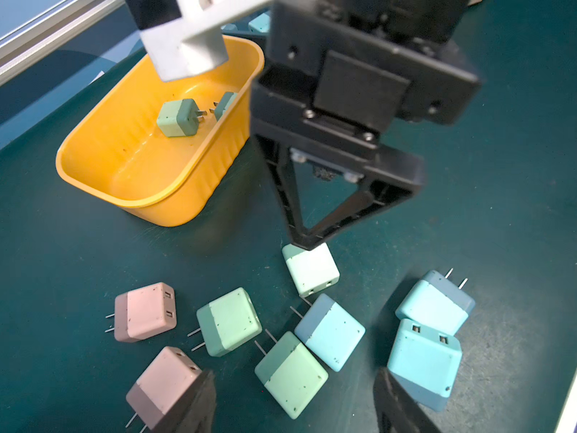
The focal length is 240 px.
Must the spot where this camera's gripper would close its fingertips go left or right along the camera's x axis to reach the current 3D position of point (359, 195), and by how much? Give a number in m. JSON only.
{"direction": "right", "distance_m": 0.029}

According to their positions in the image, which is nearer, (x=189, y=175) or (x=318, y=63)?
(x=318, y=63)

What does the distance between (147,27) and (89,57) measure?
1.548ft

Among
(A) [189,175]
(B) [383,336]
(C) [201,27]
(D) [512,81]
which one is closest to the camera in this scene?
(C) [201,27]

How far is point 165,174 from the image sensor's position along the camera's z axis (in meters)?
0.303

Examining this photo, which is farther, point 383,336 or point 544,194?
point 544,194

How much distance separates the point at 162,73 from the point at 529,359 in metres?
0.300

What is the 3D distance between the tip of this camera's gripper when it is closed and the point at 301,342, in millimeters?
105

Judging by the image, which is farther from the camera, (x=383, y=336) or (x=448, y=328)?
(x=383, y=336)

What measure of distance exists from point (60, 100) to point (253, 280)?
45.6cm

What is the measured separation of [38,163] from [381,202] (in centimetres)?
46.4

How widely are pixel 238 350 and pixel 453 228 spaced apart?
229 mm

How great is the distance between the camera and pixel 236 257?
24.7 cm

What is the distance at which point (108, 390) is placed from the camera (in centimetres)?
21.0

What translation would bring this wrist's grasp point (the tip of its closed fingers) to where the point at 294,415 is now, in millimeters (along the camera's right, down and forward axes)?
(2, 76, 72)

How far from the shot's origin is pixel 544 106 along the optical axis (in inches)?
10.94

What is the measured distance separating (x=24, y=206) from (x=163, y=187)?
190mm

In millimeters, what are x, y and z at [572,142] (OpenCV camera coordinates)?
(302, -74, 254)

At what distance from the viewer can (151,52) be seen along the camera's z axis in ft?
0.340

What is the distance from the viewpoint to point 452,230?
0.230 metres

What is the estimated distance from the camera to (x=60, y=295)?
0.840ft

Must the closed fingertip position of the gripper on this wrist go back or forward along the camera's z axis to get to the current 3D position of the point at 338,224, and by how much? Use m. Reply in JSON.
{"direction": "forward", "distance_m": 0.035}

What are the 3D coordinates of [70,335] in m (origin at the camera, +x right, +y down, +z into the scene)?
(-0.212, 0.109, 0.236)

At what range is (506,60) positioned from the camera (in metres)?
0.316

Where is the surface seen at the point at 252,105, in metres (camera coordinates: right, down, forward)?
(-0.012, -0.035, 0.085)

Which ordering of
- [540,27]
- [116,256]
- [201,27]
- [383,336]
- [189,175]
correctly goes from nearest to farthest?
[201,27]
[383,336]
[189,175]
[116,256]
[540,27]

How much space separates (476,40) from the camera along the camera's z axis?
0.339 meters
